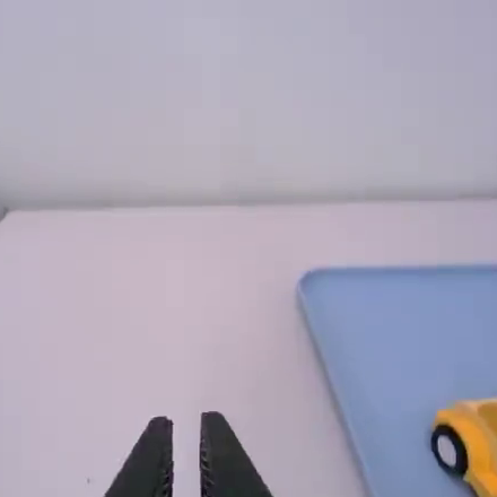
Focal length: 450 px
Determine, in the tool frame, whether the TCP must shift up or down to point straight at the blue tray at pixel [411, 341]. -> In the end effector's frame, pointing straight at the blue tray at pixel [411, 341] requires the gripper to move down.
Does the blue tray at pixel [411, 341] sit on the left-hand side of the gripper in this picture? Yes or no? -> no
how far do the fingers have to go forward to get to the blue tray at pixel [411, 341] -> The blue tray at pixel [411, 341] is 22.8 centimetres ahead.
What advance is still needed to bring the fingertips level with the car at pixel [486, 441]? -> 10.8 centimetres in the pointing direction.
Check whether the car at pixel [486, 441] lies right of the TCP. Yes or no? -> yes
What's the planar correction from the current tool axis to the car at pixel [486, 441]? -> Aligning the claw with the car at pixel [486, 441] in the tool frame takes 16.4 centimetres to the right and 11.4 centimetres down.
